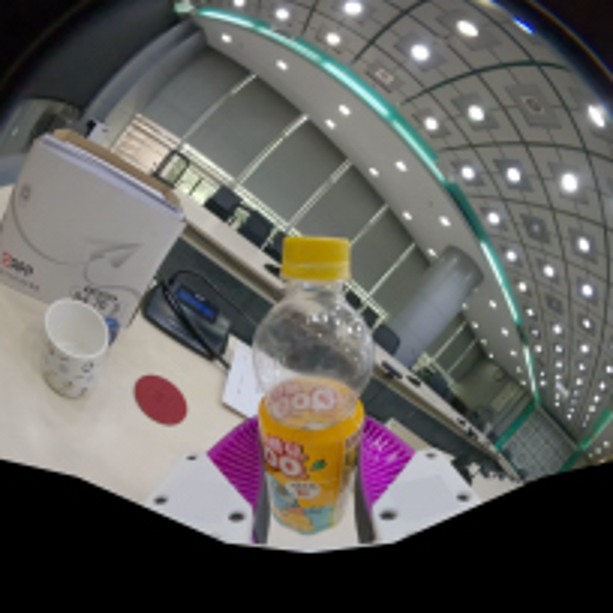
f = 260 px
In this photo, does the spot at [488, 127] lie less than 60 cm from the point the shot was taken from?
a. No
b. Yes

a

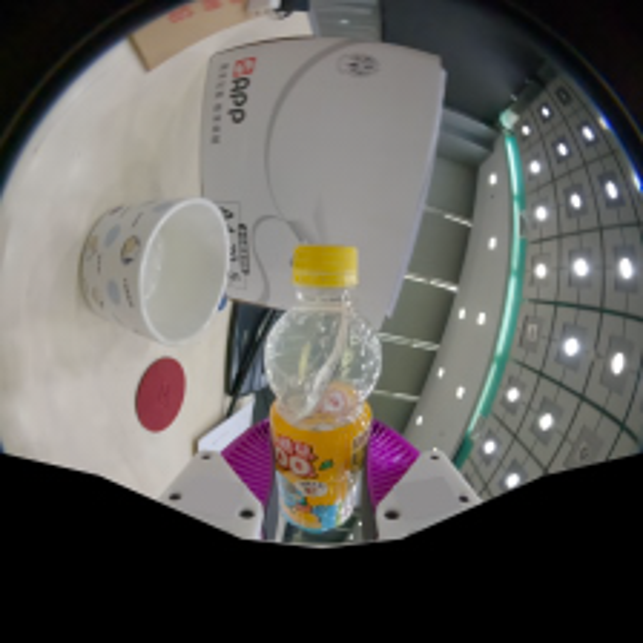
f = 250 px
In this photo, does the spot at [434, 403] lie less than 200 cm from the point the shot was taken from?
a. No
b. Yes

a

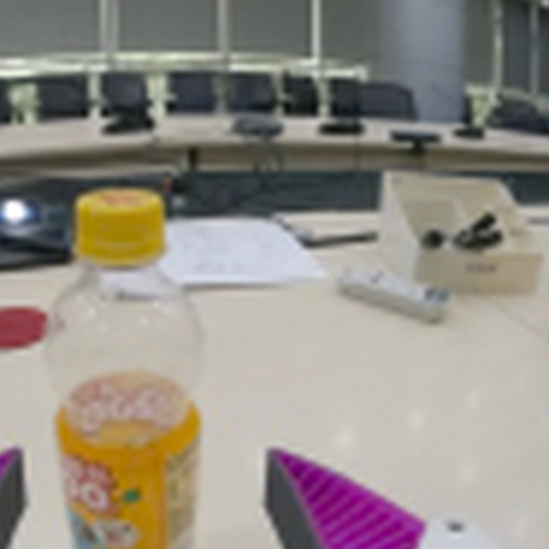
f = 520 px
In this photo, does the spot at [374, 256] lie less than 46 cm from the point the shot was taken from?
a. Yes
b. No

b

